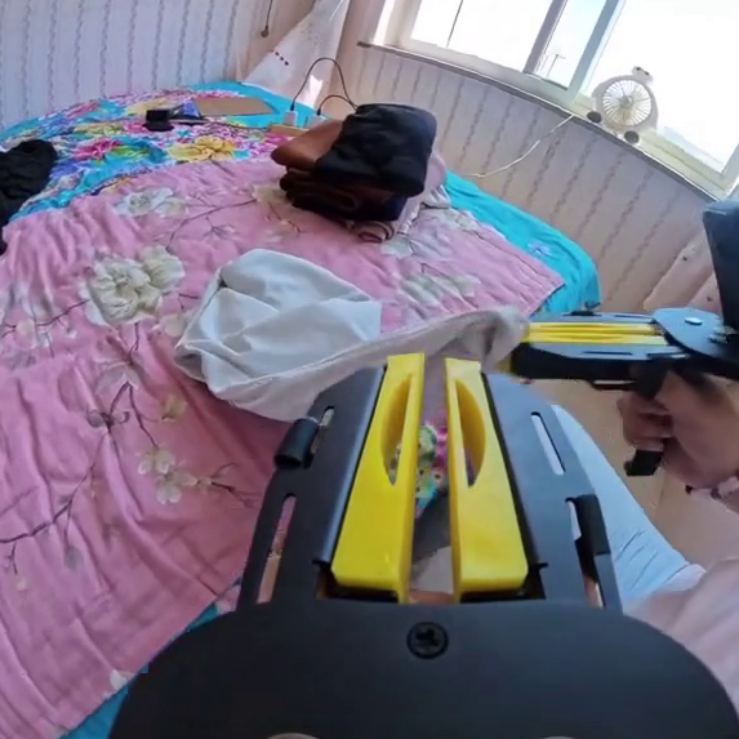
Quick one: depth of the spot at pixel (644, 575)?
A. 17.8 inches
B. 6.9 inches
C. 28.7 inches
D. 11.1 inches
D
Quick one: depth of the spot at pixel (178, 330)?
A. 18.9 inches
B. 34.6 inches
A
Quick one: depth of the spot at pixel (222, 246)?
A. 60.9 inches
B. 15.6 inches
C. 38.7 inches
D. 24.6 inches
D
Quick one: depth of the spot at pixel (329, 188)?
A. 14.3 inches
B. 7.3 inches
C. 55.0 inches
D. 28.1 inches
D
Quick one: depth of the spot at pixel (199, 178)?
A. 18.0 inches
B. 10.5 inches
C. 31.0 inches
C
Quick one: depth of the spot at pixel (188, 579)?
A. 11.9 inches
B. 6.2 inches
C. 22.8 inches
A
